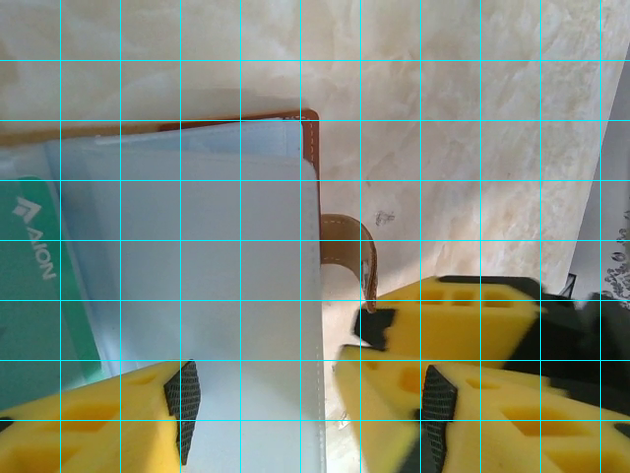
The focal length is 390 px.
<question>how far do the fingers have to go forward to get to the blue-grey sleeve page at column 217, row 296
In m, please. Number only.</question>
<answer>0.006</answer>
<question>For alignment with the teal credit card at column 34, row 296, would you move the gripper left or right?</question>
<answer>left</answer>
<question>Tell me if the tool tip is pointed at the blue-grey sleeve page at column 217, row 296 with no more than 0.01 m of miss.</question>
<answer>nope</answer>
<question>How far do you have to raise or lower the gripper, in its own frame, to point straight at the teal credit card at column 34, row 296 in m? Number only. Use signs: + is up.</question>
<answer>0.024</answer>
